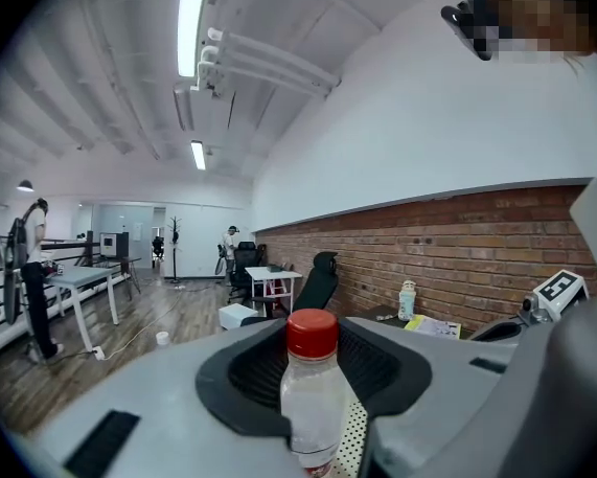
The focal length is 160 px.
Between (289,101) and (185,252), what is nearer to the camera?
(289,101)

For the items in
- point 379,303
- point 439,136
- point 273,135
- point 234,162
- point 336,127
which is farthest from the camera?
point 234,162

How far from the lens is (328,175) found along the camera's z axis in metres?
1.370

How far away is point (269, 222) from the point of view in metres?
2.951

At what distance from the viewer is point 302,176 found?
5.967 ft

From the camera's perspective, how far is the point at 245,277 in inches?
109.24

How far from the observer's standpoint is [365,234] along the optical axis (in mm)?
1143

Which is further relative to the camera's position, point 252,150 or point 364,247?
point 252,150

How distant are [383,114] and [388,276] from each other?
3.651 ft

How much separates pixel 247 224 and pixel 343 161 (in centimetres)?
399.9

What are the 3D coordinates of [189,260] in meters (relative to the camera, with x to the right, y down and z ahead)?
(-2.990, 0.591, 3.900)

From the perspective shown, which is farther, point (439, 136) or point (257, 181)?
point (257, 181)

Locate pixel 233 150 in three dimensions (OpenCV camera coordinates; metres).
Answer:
(-1.490, -2.017, 3.230)

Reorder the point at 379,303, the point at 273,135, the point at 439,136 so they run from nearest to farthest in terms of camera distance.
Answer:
the point at 439,136 → the point at 379,303 → the point at 273,135

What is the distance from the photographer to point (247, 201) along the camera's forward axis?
4707mm

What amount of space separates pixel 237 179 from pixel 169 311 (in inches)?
153.19

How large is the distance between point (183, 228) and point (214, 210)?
0.998m

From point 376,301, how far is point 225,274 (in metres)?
4.148

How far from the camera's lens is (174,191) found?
372.0 cm

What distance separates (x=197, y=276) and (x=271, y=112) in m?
4.271

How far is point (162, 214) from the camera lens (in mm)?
3718

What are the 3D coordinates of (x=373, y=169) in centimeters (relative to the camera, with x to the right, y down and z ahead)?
(49.0, -45.8, 92.9)

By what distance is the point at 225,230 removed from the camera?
4.383m
